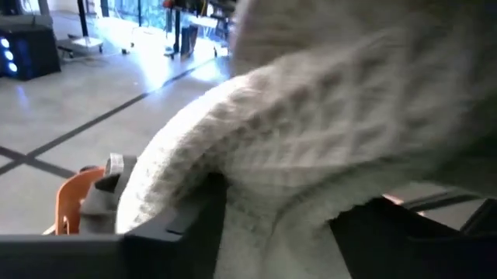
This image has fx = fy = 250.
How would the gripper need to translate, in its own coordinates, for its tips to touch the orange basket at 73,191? 294 mm to the left, 153 mm down, 248 mm forward.
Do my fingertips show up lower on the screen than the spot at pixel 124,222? No.
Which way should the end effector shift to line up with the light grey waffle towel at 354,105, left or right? Right.
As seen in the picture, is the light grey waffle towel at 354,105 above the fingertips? Yes.
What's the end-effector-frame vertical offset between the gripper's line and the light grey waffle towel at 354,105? 41 mm up.
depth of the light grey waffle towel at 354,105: 69 mm.
